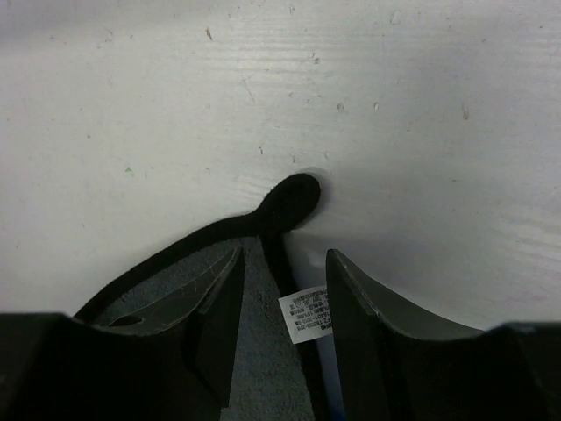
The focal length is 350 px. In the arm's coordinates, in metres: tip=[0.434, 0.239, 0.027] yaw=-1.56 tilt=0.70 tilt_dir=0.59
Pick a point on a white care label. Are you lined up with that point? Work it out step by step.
White care label: at (304, 309)
Going straight down, the gripper lands at: (298, 245)
Gap right in the picture ≈ 0.011 m
Gap up in the picture ≈ -0.022 m
Picture right, in the arm's axes = (cos(yaw), sin(yaw)) = (cos(-1.56), sin(-1.56)) = (0.011, -1.000)
Picture up, in the arm's axes = (-sin(yaw), cos(yaw)) = (1.000, 0.011)
Move = gap right · picture right + gap up · picture up = 0.011 · (0.011, -1.000) + (-0.022) · (1.000, 0.011) = (-0.022, -0.011) m
Goal = tip + move = (0.434, 0.239) + (-0.022, -0.011) = (0.412, 0.228) m
Length of the move = √((-0.022)² + (-0.011)²) = 0.025 m
Lined up (within 0.02 m)? 0.025 ≥ 0.02, so no
